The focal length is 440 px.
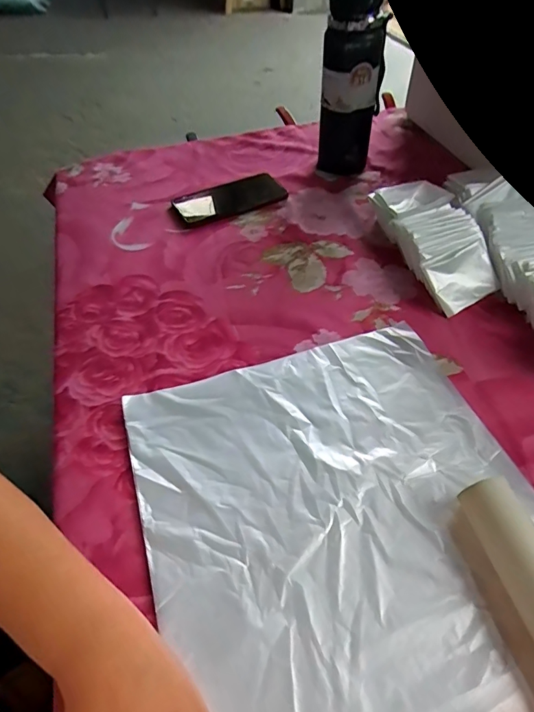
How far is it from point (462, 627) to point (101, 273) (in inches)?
20.10

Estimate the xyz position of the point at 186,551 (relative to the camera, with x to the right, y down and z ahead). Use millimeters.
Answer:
(-62, 150, 335)

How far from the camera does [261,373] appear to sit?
1.441 feet

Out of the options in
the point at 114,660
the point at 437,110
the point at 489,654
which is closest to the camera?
the point at 114,660

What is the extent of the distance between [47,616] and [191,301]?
0.338 m

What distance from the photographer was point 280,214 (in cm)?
60.8

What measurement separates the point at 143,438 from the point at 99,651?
0.577 feet

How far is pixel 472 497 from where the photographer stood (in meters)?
0.325

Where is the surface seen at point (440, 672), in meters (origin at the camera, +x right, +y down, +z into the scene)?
(0.112, 0.205, 0.282)

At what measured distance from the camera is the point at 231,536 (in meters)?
0.340

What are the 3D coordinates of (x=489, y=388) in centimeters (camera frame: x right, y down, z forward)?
(21.9, 3.2, 43.0)

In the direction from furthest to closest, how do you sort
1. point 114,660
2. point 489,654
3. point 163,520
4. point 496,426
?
point 496,426
point 163,520
point 489,654
point 114,660

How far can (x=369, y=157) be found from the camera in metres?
0.682

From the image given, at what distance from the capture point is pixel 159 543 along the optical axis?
339mm

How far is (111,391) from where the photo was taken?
43.7 centimetres

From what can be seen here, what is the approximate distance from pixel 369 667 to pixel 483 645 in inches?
3.09

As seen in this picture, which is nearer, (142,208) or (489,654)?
(489,654)

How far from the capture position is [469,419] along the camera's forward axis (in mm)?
402

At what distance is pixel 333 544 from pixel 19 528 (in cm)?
21.7

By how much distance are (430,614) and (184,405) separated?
0.262 meters

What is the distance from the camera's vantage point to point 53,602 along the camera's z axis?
0.256 meters

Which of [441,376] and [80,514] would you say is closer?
[80,514]

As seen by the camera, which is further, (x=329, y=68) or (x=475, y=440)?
(x=329, y=68)
